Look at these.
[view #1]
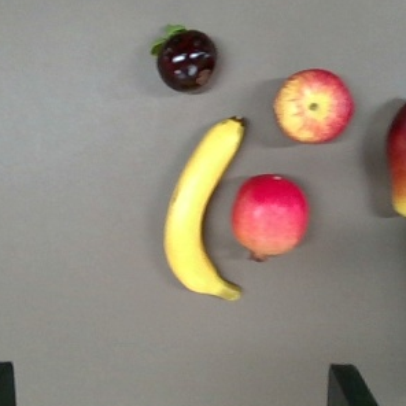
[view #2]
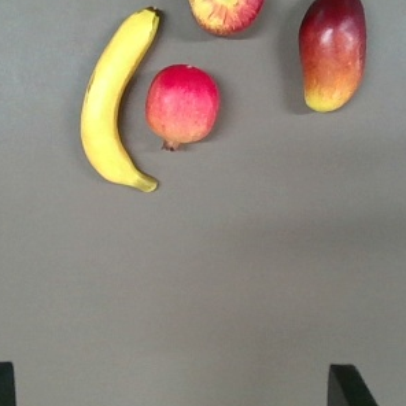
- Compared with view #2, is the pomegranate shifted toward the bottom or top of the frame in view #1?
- Bottom.
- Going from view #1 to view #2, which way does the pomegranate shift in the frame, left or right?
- Left.
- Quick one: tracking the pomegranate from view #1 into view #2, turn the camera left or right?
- Left.
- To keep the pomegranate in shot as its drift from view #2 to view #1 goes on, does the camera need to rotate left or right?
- Right.
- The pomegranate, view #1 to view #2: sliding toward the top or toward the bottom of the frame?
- Toward the top.
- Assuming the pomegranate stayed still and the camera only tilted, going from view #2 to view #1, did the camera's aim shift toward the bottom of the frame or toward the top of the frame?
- Toward the top of the frame.
